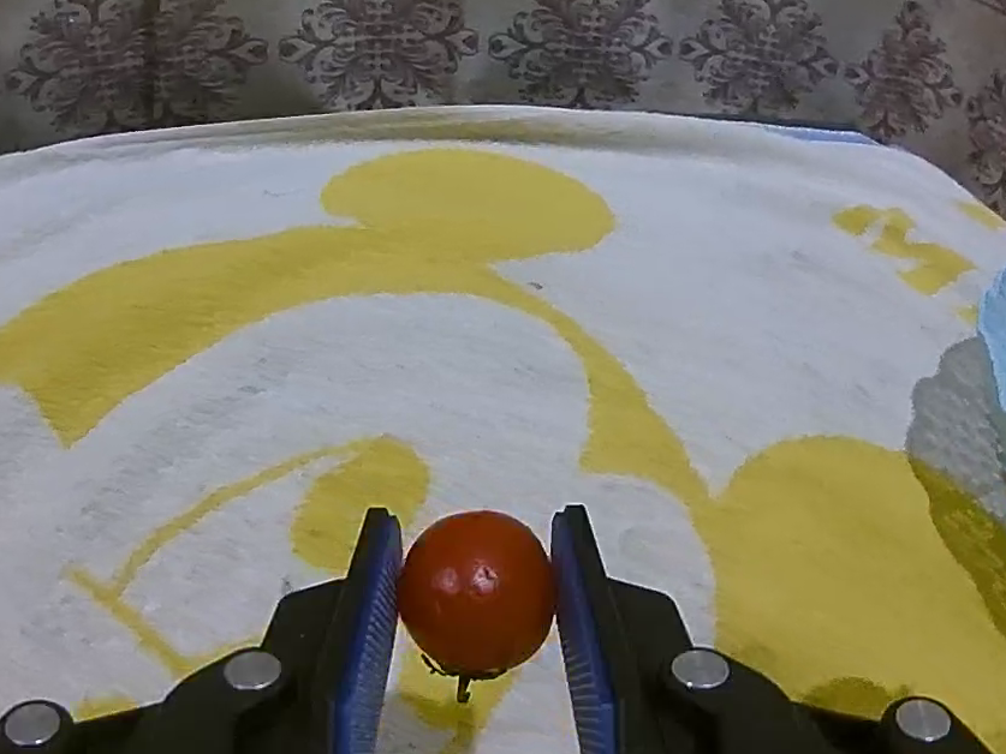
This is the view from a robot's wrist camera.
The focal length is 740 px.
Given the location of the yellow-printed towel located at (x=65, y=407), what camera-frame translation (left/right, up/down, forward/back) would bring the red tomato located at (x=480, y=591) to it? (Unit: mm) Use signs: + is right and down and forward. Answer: (-152, -15, +133)
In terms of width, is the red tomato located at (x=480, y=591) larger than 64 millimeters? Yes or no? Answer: No.
